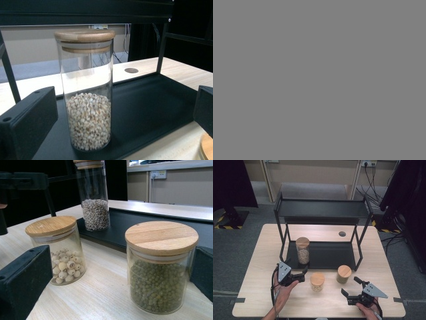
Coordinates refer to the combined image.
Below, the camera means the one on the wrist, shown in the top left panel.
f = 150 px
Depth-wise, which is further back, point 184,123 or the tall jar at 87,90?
Point 184,123
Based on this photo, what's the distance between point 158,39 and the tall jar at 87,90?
46.0 inches
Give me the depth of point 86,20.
11.8 inches
